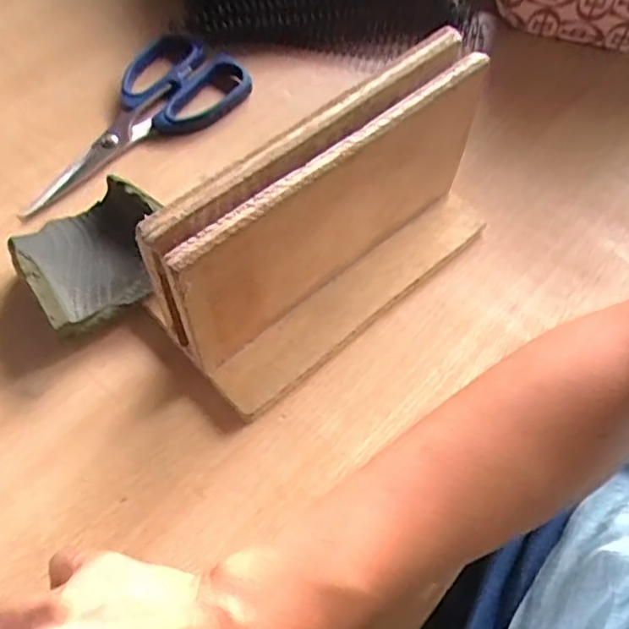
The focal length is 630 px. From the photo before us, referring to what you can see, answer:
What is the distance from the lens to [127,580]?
0.24 metres

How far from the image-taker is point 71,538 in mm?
297

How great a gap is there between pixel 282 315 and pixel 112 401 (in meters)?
0.10

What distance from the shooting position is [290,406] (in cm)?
33.8

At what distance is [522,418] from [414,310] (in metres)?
0.12

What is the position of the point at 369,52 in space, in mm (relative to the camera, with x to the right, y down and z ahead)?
(41, -193, 465)

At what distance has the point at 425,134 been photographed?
1.047 ft

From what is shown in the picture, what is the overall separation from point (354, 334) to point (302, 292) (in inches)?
1.50

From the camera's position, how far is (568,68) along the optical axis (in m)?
0.50

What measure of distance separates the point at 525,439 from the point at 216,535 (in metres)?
0.15

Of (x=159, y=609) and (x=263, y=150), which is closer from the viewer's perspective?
(x=159, y=609)

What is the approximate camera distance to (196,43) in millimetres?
450

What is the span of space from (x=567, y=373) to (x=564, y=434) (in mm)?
25

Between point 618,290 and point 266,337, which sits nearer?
point 266,337

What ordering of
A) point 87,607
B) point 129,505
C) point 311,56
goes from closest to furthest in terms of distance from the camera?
point 87,607, point 129,505, point 311,56

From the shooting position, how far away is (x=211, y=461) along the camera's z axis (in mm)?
322

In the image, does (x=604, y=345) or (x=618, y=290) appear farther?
(x=618, y=290)

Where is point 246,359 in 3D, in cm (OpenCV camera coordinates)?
(-3.7, 2.4, 34.1)

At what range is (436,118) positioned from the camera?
1.046 ft

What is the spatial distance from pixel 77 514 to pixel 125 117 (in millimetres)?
259

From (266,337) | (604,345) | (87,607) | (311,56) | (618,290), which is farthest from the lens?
(311,56)

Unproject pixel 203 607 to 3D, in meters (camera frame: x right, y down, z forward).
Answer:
(-0.041, 0.108, 0.233)

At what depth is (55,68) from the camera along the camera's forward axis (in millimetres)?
454
